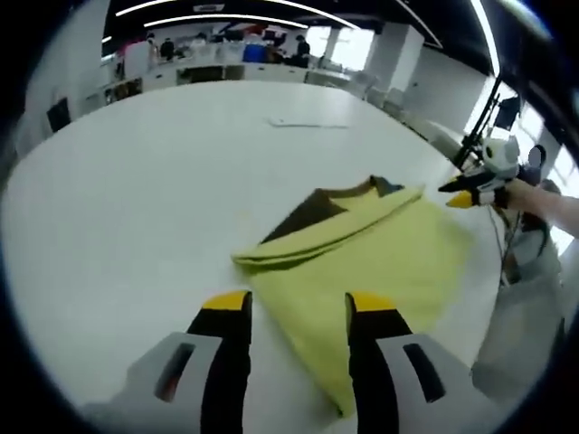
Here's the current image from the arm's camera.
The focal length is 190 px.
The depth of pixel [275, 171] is 279 millimeters.
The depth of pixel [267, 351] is 121 millimeters.
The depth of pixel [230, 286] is 153 millimeters.
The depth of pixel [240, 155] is 289 millimeters.
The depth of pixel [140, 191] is 196 millimeters.
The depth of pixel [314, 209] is 231 millimeters.
